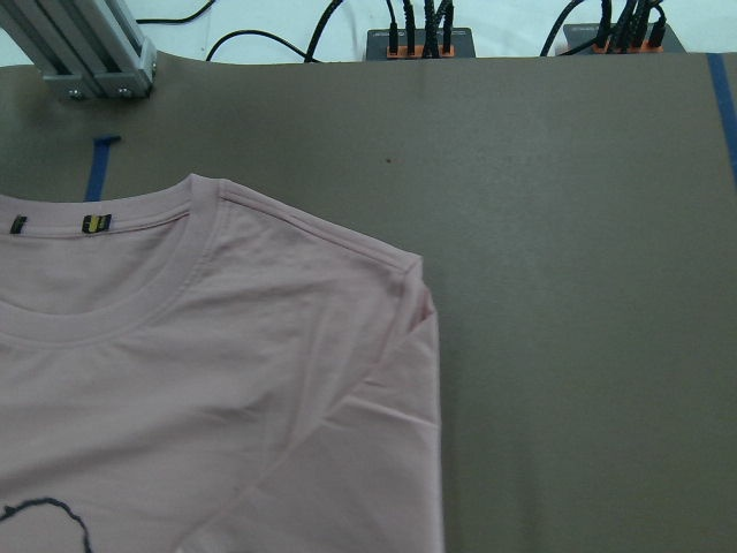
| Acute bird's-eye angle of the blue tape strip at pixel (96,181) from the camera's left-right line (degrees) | 89 |
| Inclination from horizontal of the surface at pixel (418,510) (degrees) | 1 |
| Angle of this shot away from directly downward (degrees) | 20 |
